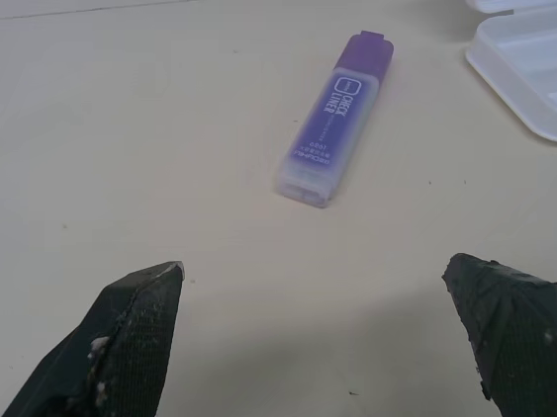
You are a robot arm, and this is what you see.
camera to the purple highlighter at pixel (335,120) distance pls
0.18 meters.
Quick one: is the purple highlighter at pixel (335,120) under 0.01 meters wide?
No.
